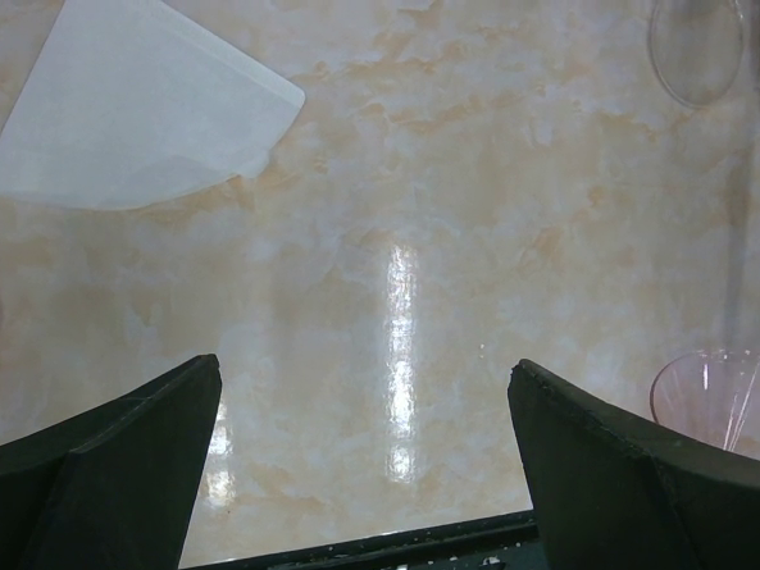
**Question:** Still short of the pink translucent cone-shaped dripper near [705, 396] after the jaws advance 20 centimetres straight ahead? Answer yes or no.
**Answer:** no

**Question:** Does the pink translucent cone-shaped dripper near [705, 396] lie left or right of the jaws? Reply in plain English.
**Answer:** Right!

